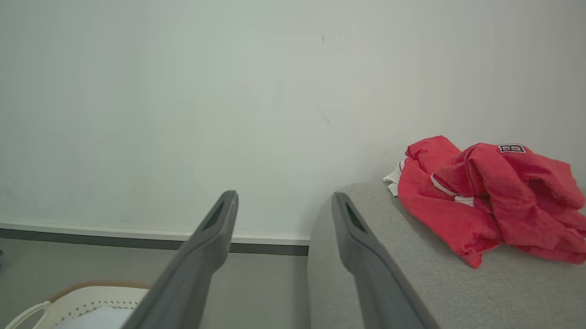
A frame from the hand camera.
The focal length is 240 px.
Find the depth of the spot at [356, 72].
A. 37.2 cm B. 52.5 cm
B
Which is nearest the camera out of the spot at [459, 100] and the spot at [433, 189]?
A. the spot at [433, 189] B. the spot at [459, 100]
A
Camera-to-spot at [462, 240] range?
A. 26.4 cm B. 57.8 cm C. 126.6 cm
A
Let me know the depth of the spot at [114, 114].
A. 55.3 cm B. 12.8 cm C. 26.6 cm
A
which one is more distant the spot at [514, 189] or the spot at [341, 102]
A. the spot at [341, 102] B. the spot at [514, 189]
A
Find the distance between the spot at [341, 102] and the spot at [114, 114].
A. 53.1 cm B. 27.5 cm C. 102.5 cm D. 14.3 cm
A
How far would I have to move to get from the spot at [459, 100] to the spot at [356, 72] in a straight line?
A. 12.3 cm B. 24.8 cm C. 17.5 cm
B
